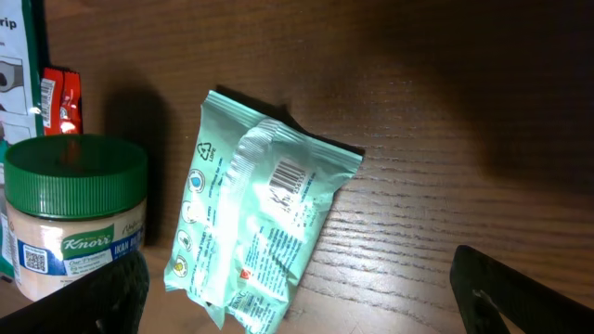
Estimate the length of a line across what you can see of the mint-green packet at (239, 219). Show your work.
True span ≈ 7.4 cm
Endpoints: (184, 195), (311, 251)
Apparent span = √((311 - 184)² + (251 - 195)²) = 139 px
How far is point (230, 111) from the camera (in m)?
0.155
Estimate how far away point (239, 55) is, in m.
0.153
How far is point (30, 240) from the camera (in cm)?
15.0
